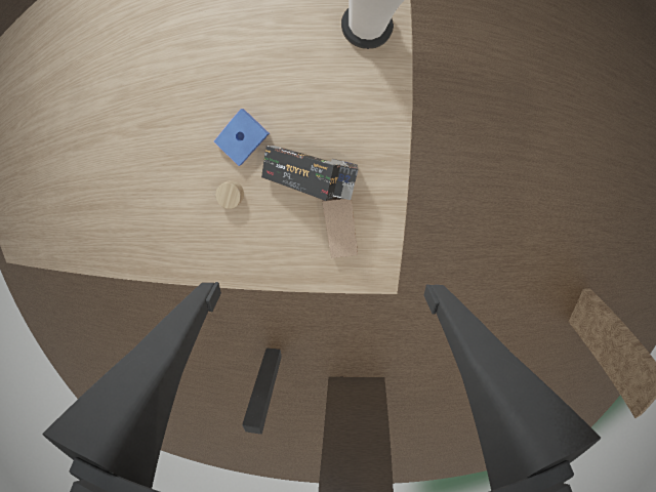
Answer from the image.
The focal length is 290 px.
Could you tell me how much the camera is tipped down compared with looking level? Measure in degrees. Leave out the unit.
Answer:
64
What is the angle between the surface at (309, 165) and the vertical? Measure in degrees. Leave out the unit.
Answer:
64
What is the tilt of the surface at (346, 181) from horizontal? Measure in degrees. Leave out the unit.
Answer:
0
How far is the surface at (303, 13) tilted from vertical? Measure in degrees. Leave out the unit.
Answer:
90
